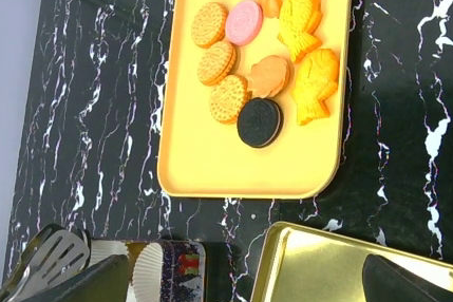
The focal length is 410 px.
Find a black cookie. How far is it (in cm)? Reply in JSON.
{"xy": [260, 119], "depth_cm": 37.5}
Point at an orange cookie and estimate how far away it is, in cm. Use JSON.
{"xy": [229, 96], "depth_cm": 40.0}
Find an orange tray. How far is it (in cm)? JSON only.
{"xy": [206, 162], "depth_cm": 42.9}
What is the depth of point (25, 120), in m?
0.74
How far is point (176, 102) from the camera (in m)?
0.47
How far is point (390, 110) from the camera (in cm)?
31.2
